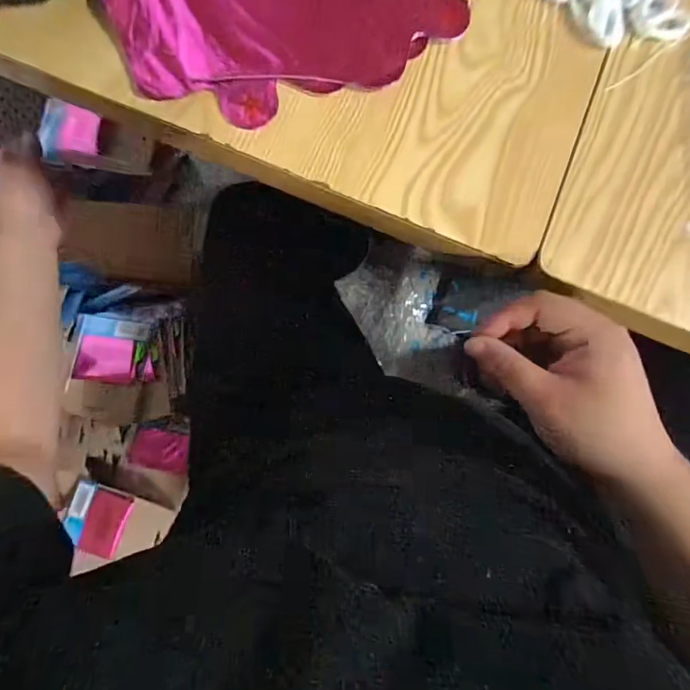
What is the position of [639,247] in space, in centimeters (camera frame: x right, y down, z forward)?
(21.6, -7.4, 34.0)

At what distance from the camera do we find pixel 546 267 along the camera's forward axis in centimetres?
33.4

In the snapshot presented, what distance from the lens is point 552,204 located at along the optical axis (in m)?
0.34

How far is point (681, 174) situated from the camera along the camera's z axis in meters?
0.35

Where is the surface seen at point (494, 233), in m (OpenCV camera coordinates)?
(0.110, -0.084, 0.334)

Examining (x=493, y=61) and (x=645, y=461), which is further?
(x=493, y=61)

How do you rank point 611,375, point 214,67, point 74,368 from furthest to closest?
point 74,368 → point 214,67 → point 611,375

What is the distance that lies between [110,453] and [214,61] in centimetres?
61.2

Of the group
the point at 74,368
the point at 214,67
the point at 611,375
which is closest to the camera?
the point at 611,375

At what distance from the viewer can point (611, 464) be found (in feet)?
1.00

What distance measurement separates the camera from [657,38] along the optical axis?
1.157ft

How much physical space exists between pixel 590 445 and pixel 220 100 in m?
0.35

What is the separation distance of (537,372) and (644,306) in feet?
0.37

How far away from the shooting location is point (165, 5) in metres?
0.32

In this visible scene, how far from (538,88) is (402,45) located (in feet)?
0.37

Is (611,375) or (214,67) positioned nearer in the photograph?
(611,375)

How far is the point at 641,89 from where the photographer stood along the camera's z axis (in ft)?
1.15

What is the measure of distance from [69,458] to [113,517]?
4.37 inches

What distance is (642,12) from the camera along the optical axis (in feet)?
1.15

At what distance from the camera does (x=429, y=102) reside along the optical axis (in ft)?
1.11

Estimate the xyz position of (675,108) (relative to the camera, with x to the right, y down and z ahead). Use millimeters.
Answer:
(257, -186, 352)
